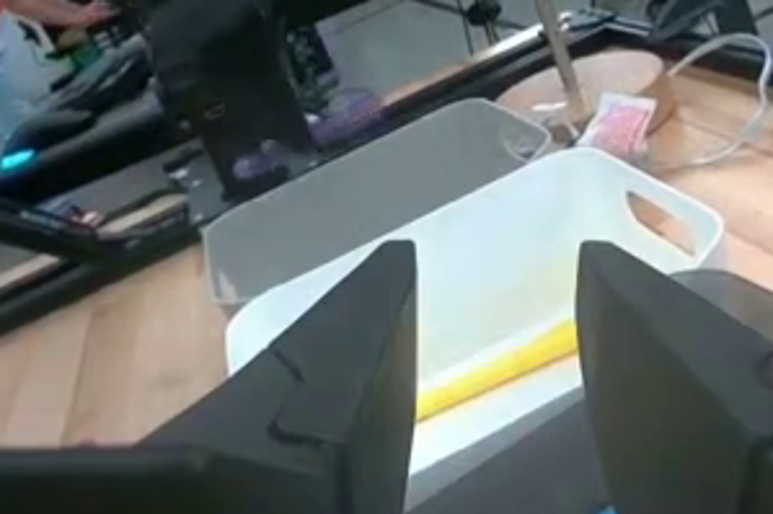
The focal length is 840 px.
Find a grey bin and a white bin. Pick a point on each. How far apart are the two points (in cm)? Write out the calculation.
Grey bin: at (464, 145), depth ≈ 53.4 cm
White bin: at (497, 244), depth ≈ 38.6 cm
Gap across the image ≈ 4.4 cm
Depth gap = 53.4 − 38.6 = 14.8 cm
Distance = √(gap across the image² + depth gap²) = √(4.4² + 14.8²) = 15.4 cm
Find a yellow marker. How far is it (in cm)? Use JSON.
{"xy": [549, 347], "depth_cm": 34.4}
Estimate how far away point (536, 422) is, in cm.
28.5
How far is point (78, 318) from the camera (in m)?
0.693
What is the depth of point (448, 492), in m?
0.280
